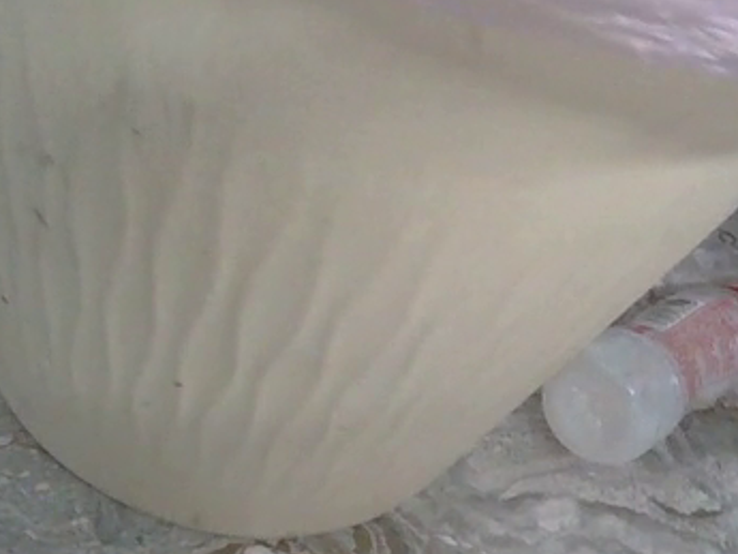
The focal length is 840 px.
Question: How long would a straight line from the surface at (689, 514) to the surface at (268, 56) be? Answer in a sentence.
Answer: The distance of the surface at (689, 514) from the surface at (268, 56) is about 12.9 in.

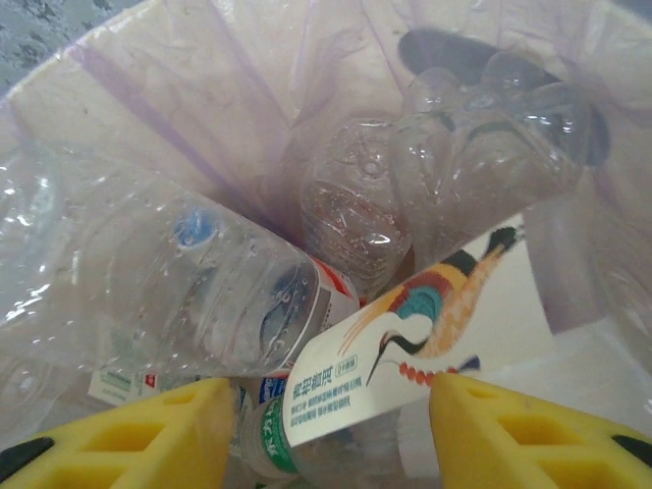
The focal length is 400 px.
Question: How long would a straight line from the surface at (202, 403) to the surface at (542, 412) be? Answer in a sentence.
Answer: The distance of the surface at (202, 403) from the surface at (542, 412) is about 2.5 in.

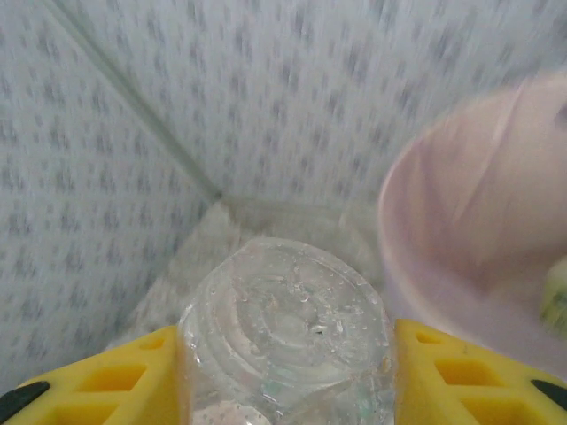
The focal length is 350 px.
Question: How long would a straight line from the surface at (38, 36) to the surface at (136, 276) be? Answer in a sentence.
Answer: The distance of the surface at (38, 36) from the surface at (136, 276) is about 21.4 in.

